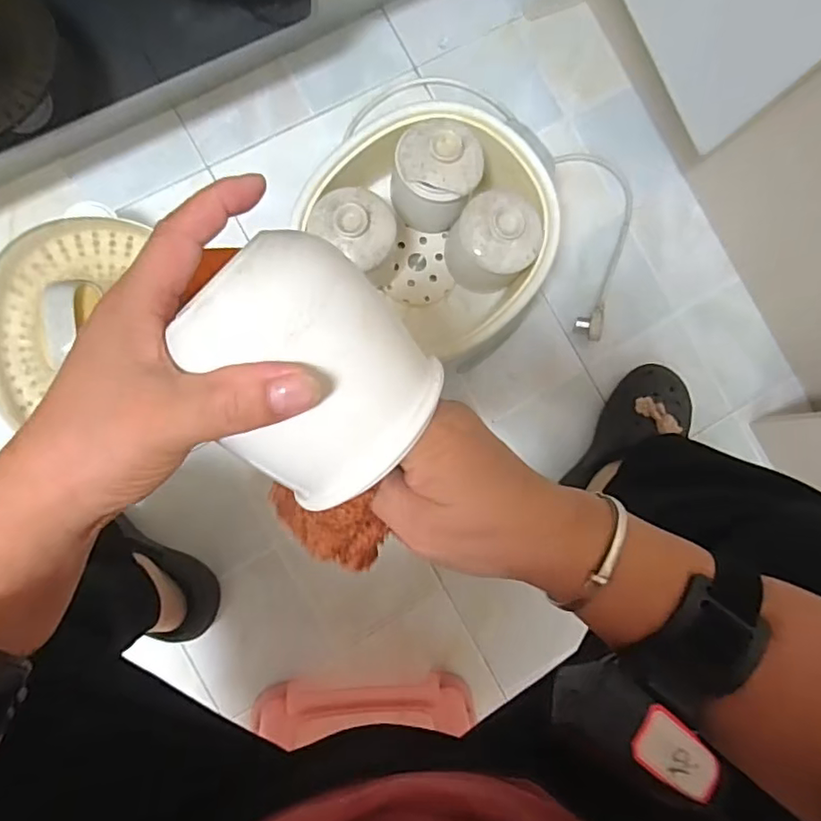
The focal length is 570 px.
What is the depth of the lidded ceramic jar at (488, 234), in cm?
61.8
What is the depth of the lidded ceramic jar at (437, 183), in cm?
62.1
